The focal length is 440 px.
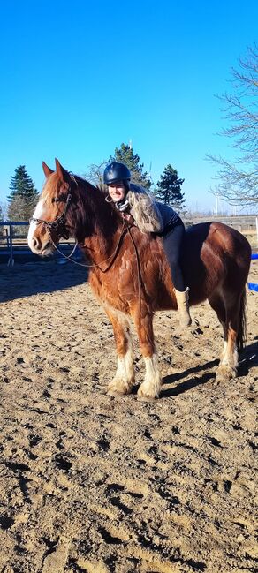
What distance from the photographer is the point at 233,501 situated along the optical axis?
2631 mm

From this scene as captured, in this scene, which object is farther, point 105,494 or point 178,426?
point 178,426

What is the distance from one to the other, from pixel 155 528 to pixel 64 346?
13.3 feet

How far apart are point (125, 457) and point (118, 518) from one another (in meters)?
0.71

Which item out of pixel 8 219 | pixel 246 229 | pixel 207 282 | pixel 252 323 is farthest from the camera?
pixel 8 219

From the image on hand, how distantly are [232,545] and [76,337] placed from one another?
470 cm

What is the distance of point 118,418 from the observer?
3.88m

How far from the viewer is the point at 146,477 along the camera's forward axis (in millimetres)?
2914

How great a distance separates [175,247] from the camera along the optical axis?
4.21 m

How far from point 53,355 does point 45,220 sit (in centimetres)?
250

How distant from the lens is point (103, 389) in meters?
4.62

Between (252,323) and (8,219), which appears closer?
(252,323)

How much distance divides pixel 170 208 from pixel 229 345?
1807mm

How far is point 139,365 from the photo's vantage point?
5.42 metres

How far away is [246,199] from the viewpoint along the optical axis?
12.6m

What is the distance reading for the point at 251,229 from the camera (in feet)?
109

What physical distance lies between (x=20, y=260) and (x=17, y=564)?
16419mm

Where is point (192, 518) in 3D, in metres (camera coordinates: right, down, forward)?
(0.36, 1.31, 2.46)

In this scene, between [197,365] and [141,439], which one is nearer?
[141,439]

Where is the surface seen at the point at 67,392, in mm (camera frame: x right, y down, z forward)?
(-640, 1105, 4539)

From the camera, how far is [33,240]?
385 cm

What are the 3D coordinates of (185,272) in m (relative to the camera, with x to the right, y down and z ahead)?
(0.56, -0.14, 4.38)

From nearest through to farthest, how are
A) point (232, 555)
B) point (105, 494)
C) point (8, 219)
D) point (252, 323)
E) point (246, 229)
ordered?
point (232, 555), point (105, 494), point (252, 323), point (246, 229), point (8, 219)
